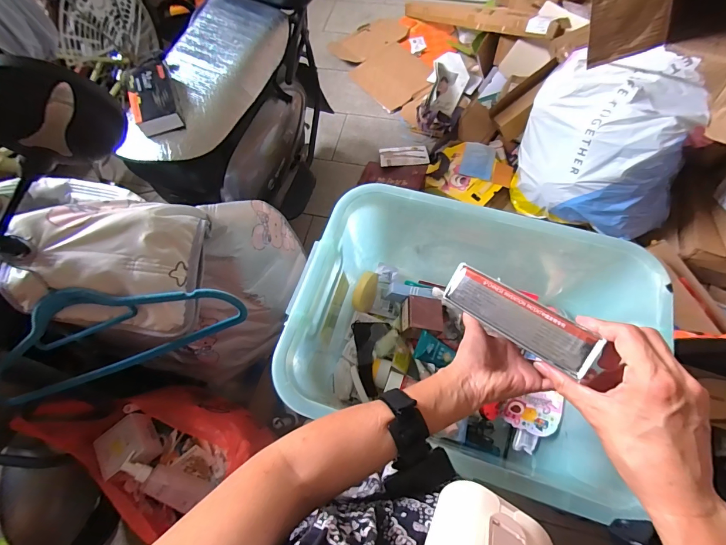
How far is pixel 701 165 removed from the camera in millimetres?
1126

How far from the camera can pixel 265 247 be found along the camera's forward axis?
72.1 cm

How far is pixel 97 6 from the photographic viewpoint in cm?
126.5

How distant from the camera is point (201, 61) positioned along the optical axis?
2.887 feet

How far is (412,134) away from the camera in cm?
161.2

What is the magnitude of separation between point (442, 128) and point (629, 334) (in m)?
1.481

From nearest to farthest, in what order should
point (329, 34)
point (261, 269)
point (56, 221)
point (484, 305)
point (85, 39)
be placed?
1. point (484, 305)
2. point (56, 221)
3. point (261, 269)
4. point (85, 39)
5. point (329, 34)

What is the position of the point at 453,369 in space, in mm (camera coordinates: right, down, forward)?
(99, 106, 386)

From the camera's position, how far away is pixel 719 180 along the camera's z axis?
1.105 meters

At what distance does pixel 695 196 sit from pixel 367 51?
1.540 m

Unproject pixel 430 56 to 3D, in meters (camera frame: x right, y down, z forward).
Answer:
(0.344, -1.097, 1.785)

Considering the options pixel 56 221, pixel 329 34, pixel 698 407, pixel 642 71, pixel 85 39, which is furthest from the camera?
pixel 329 34

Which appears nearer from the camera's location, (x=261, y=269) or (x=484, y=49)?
(x=261, y=269)

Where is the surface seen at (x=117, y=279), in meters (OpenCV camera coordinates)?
(-0.322, 0.010, 0.462)

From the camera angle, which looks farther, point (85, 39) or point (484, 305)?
point (85, 39)

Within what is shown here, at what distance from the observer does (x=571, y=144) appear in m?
1.049

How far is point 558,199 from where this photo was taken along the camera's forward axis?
3.790 ft

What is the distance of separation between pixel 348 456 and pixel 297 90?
112.8cm

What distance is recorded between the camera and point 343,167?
62.20 inches

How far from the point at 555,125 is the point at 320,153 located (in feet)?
3.090

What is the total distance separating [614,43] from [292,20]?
77.9 cm

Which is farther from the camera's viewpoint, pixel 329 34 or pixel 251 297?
pixel 329 34

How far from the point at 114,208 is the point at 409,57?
1.720 m
